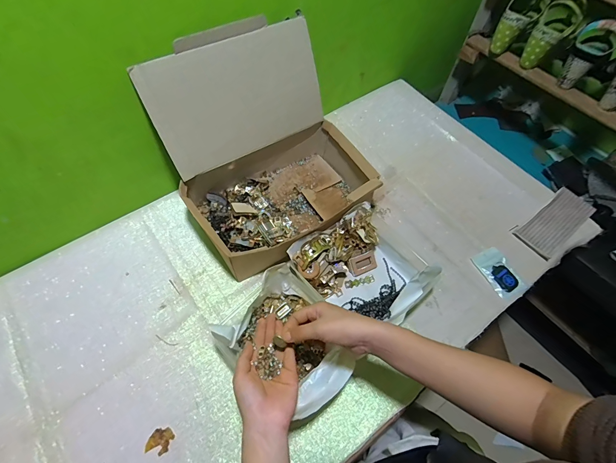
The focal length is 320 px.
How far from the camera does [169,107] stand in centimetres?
52.1

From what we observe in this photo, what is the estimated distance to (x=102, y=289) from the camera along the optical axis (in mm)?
583

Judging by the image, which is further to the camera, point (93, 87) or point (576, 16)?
point (576, 16)

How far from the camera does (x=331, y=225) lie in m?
0.578

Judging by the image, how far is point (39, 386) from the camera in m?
0.504

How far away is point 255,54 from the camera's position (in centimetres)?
55.1

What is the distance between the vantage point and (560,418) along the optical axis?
29.3 cm

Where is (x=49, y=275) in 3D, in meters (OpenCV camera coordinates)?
(-0.476, 0.080, 0.590)

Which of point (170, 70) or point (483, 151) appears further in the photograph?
point (483, 151)

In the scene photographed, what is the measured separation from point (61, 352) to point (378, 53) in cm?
90.4

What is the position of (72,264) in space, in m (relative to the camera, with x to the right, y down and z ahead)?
(-0.444, 0.061, 0.605)

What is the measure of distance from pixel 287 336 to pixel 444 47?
931 millimetres

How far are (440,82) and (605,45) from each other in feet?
1.281

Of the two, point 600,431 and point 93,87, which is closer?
point 600,431

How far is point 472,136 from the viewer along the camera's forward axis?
783 millimetres

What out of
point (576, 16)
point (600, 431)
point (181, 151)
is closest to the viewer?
point (600, 431)

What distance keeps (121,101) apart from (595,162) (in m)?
1.131

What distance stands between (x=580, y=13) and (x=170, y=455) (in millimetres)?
1161

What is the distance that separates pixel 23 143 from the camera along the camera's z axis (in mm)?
455

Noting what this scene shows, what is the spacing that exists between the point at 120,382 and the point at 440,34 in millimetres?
1087

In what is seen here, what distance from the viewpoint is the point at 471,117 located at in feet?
3.464

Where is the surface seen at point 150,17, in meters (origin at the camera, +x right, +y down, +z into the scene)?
(-0.221, -0.300, 0.447)

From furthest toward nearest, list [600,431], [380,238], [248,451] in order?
1. [380,238]
2. [248,451]
3. [600,431]
